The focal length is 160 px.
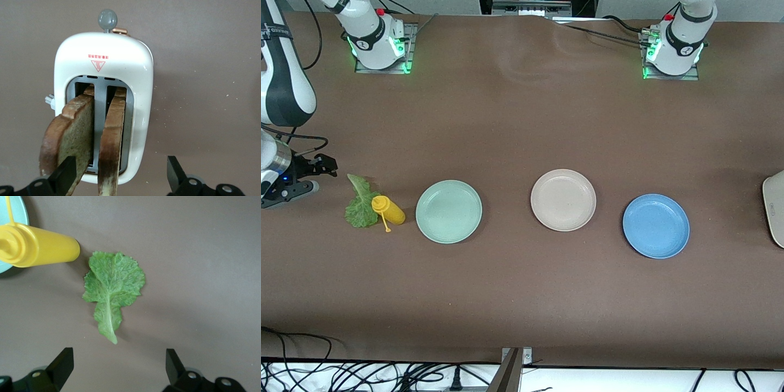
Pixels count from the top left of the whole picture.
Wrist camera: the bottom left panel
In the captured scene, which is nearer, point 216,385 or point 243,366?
point 216,385

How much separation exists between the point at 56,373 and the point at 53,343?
0.274 metres

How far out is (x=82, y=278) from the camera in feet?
1.046

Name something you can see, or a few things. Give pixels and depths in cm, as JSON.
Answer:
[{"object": "leaf", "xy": [114, 283], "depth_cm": 29.8}]

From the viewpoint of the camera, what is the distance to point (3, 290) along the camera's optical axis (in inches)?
12.94

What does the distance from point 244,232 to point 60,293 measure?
374mm

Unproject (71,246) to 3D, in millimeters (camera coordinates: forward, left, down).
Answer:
(263, 100, -81)

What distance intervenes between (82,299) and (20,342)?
18.4 cm

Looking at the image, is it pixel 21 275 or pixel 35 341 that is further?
pixel 35 341

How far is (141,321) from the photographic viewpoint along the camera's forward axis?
33.7 cm

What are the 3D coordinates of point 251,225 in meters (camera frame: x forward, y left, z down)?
(0.286, -0.219, -0.126)

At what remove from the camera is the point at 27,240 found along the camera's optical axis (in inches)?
6.41

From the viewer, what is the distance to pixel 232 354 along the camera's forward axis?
0.349 metres

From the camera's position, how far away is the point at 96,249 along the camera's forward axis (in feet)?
0.998

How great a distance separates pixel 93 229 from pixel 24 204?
11.7cm

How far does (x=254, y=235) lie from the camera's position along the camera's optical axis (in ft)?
0.950

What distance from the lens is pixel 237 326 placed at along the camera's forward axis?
13.11 inches

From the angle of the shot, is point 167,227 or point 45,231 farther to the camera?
point 167,227
